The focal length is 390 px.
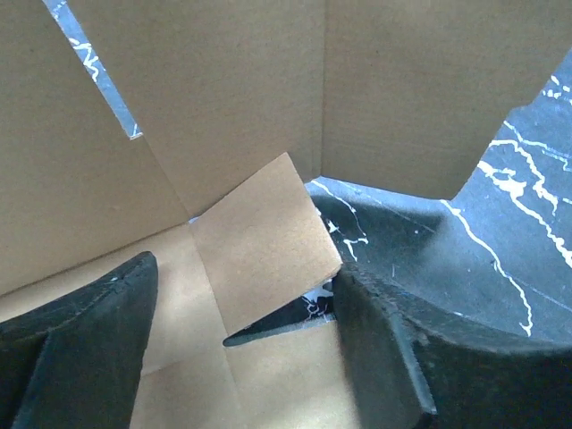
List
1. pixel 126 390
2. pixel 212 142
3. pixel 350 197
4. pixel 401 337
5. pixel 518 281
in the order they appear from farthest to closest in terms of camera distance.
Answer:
1. pixel 350 197
2. pixel 518 281
3. pixel 212 142
4. pixel 126 390
5. pixel 401 337

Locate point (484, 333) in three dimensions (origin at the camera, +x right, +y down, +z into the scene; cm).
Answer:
(4.0, 2.4, 8.1)

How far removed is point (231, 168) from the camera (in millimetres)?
155

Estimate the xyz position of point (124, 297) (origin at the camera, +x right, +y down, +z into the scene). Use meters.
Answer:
(-0.047, 0.024, 0.108)

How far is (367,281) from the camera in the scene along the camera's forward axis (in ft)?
0.389

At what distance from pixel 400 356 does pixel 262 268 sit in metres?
0.077

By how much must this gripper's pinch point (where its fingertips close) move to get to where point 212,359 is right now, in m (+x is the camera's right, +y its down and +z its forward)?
(-0.013, 0.039, 0.003)

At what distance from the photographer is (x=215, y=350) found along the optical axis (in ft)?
0.500

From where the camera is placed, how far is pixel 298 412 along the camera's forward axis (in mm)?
139

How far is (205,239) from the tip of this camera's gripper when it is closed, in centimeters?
3.4

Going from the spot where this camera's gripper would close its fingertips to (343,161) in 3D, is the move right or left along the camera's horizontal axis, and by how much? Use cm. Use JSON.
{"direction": "right", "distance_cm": 4.1}

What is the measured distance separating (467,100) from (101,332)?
12.5 centimetres

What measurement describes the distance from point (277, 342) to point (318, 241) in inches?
1.73

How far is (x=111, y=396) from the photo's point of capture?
9.8 centimetres

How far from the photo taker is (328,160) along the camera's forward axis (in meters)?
0.174

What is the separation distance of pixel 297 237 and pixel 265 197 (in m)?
0.023

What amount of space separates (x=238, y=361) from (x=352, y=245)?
0.227ft

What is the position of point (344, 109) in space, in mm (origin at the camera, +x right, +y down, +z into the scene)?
(21, -38, 142)

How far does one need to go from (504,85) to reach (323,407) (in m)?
0.120

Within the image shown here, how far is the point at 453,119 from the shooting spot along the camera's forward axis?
0.132m

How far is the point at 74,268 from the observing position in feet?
0.566

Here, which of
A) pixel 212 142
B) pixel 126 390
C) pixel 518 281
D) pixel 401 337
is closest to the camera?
pixel 401 337

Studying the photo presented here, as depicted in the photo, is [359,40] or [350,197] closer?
[359,40]

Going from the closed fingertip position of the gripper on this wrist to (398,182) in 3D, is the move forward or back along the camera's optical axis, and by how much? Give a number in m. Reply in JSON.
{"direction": "forward", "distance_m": 0.022}

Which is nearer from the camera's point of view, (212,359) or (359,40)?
(359,40)

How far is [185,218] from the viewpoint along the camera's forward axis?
0.581 ft
